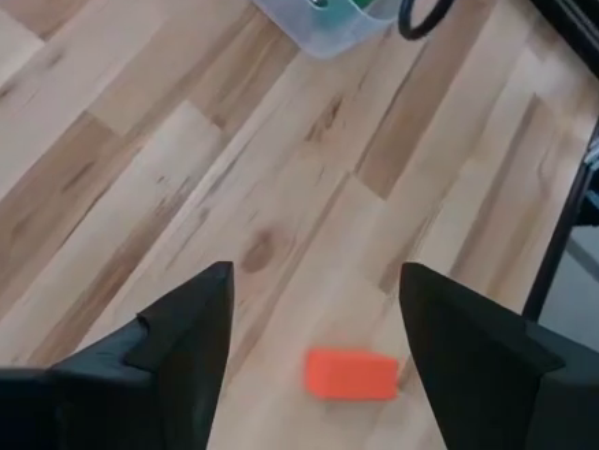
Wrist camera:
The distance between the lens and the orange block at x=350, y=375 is 31.1cm.
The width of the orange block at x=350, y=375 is 3.3cm.
